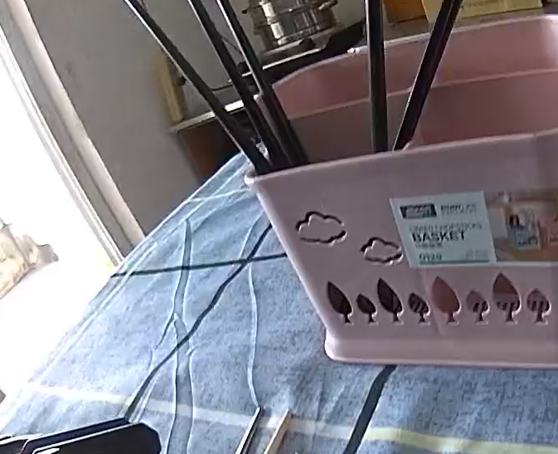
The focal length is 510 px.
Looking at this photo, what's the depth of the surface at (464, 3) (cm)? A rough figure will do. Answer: 119 centimeters
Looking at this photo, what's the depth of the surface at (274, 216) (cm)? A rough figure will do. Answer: 24 centimeters
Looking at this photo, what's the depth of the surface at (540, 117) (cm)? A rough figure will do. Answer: 19 centimeters
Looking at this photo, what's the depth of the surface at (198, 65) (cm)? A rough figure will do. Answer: 168 centimeters
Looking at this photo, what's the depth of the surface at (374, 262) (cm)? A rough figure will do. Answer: 22 centimeters
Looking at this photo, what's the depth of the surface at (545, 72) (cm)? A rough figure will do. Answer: 18 centimeters
